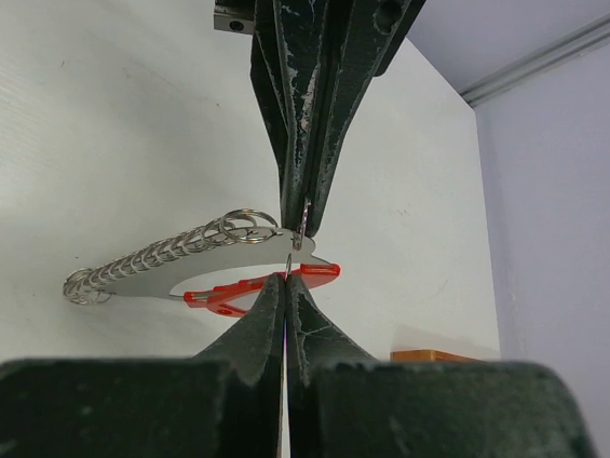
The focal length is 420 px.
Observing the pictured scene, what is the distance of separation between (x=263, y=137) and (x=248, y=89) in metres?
0.048

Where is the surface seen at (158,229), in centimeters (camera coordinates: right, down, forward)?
(-10.2, 0.0, 28.8)

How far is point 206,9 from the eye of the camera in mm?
380

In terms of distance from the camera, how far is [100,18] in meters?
0.300

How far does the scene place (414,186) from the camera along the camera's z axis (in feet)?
1.859

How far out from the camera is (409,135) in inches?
23.56

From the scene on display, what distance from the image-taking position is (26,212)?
0.764 feet

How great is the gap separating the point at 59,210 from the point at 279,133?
0.157 metres

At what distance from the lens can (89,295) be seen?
0.771 feet

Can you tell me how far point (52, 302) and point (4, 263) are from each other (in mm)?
32

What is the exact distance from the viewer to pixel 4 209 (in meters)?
0.226

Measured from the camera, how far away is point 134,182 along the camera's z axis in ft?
0.935

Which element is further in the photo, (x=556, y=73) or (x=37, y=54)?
(x=556, y=73)

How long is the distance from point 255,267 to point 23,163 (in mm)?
173

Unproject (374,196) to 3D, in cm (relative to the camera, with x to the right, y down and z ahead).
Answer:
(8.0, -3.8, 49.3)

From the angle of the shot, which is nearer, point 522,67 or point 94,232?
point 94,232

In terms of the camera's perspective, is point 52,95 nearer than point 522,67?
Yes
